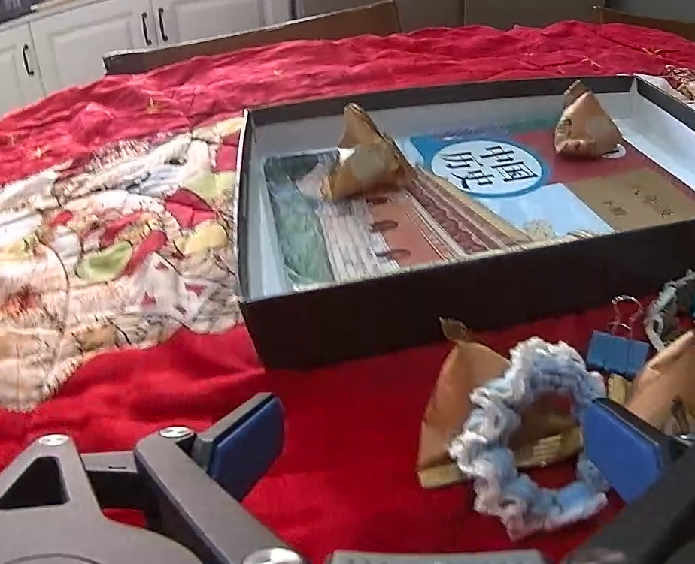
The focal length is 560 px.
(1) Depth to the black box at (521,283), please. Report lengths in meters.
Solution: 0.230 m
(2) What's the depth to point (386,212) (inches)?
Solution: 12.6 in
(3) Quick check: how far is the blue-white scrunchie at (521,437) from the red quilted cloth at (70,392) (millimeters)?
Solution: 201 mm
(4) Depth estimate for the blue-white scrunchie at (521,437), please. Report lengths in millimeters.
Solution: 174 mm
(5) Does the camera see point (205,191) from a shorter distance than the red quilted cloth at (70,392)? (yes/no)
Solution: no
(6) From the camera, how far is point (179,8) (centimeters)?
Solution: 160.1 cm
